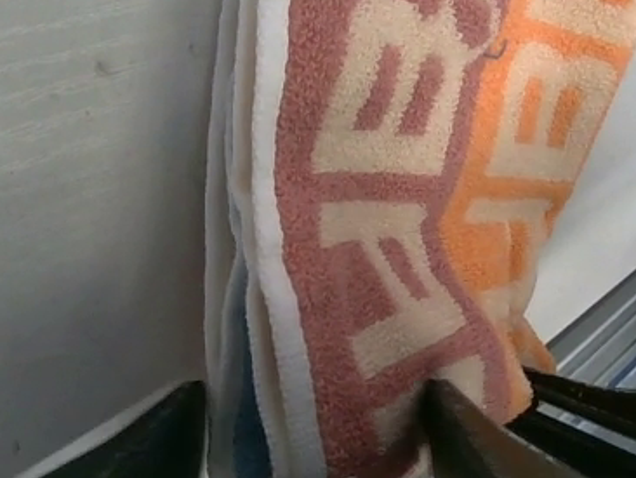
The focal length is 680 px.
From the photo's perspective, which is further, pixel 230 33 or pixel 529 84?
pixel 529 84

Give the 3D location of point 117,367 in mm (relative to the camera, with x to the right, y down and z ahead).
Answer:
(-43, 27, 145)

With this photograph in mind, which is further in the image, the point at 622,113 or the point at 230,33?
the point at 622,113

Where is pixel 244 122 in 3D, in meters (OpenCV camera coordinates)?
(-0.012, -0.020, 0.117)

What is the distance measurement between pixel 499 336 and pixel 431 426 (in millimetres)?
45

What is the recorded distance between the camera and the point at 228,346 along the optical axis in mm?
125

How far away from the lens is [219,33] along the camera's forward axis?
5.09 inches

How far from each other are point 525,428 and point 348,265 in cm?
7.3

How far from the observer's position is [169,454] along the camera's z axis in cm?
10.8

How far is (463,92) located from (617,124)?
0.14 meters

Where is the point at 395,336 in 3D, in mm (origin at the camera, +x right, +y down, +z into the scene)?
(16, 20, 137)

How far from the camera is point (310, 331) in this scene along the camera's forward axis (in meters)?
0.12

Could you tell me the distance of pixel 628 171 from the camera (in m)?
0.28

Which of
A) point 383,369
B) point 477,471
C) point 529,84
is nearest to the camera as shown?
point 477,471

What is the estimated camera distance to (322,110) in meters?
0.13

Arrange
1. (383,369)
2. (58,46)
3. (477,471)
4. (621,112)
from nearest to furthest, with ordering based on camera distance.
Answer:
(477,471), (58,46), (383,369), (621,112)

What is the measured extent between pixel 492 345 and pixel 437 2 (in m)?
0.08

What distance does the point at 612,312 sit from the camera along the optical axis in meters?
0.34

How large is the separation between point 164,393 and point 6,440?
0.114 ft

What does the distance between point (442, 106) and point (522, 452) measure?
78 mm

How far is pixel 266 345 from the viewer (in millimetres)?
118

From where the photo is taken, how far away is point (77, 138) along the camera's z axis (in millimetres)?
120

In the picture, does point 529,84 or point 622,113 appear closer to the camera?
point 529,84
